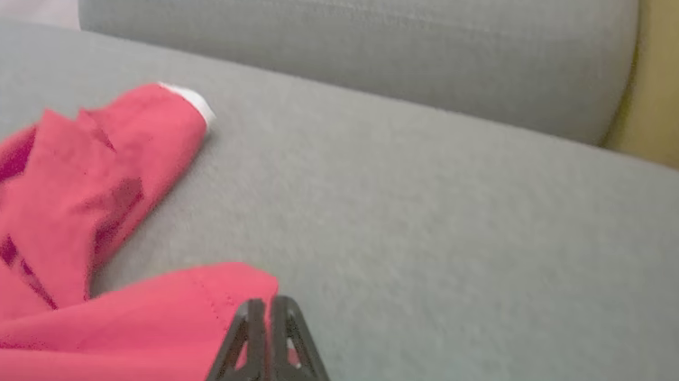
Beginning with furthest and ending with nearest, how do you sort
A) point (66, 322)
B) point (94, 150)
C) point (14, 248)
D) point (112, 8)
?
point (112, 8), point (94, 150), point (14, 248), point (66, 322)

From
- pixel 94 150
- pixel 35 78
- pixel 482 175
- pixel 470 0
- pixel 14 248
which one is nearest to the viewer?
pixel 14 248

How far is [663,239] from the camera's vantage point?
23.8 centimetres

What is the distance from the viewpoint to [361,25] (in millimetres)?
421

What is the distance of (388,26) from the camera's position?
418mm

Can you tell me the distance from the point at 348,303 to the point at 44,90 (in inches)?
9.97

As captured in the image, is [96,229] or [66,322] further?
[96,229]

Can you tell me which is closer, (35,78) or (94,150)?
(94,150)

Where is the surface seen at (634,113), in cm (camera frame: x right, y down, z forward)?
(25.1, -6.2, 44.1)

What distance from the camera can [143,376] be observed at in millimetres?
121

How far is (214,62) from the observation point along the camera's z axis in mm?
323

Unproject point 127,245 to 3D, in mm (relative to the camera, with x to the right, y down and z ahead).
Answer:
(-105, 26, 208)

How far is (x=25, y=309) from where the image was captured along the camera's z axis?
0.156m

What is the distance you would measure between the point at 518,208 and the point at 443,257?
0.174ft

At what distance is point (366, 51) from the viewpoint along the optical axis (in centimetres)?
42.6

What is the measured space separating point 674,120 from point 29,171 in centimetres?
45.0

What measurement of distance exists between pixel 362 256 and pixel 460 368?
6.5cm

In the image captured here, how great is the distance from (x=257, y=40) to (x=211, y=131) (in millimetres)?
205

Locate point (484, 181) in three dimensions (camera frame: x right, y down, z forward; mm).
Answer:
(75, -3, 254)

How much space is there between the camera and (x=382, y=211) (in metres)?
0.232

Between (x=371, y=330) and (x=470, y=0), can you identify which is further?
(x=470, y=0)

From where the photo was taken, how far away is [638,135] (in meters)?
0.429

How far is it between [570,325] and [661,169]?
130 mm
